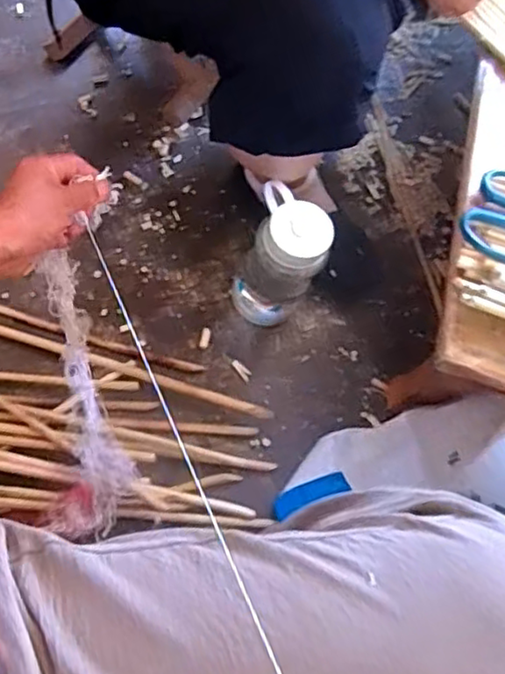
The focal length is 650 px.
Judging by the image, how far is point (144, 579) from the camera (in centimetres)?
35.5

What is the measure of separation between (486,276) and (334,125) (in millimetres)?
189

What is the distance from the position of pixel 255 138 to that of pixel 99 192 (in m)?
0.139

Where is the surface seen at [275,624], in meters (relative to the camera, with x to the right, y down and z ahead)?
(0.008, 0.129, 0.333)

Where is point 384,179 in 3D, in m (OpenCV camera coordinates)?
(0.177, -0.221, 0.890)

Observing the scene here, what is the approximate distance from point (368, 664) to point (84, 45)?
862 mm

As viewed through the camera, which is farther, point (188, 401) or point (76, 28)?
point (76, 28)

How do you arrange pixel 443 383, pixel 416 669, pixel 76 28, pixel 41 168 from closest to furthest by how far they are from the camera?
1. pixel 416 669
2. pixel 41 168
3. pixel 443 383
4. pixel 76 28

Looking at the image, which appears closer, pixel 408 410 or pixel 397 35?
pixel 408 410

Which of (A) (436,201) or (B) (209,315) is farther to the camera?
(A) (436,201)

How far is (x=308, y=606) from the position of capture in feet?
1.099

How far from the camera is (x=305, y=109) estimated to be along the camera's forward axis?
0.479 meters

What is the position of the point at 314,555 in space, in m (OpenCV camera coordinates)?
(0.027, 0.104, 0.351)

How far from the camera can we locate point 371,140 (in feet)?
2.951

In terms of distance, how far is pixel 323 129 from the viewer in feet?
1.606

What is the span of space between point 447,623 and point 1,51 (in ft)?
2.936

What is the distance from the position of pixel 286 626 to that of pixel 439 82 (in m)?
0.846

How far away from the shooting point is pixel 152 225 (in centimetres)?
81.7

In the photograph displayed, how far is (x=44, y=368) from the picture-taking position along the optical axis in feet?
2.387

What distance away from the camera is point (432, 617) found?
0.322 m

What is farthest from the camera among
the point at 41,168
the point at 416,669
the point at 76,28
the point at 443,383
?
the point at 76,28

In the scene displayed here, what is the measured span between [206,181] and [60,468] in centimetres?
40.8

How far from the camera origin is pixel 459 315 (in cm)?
57.3
